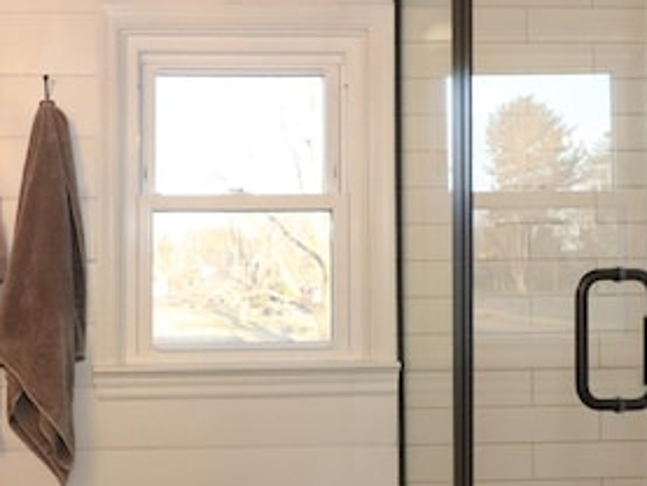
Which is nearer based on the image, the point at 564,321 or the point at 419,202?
the point at 564,321

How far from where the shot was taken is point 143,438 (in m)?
2.43

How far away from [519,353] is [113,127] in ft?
4.22

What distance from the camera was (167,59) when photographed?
2557mm

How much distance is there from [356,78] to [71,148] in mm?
809

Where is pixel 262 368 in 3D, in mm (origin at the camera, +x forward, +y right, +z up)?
(2447, -168, -349)

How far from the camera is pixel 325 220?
256 centimetres

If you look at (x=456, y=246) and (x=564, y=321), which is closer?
(x=564, y=321)

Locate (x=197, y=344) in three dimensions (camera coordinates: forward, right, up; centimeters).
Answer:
(249, -35, -29)

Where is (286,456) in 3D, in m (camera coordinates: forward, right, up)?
(2.46, -0.10, -0.60)

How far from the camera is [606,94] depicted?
163 centimetres

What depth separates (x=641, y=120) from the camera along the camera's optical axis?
151cm

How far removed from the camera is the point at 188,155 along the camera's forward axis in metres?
2.56

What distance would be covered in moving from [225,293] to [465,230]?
75 centimetres

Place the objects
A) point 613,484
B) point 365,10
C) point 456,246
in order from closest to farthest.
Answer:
1. point 613,484
2. point 456,246
3. point 365,10

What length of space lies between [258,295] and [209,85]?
24.0 inches

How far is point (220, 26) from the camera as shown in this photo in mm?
2549

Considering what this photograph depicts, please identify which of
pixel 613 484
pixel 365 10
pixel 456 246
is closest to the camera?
pixel 613 484

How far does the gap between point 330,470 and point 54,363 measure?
80 centimetres

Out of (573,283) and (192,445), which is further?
(192,445)

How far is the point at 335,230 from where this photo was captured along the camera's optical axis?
255 cm

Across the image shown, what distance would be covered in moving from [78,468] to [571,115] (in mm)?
1591

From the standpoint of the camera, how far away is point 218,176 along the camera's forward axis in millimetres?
2558
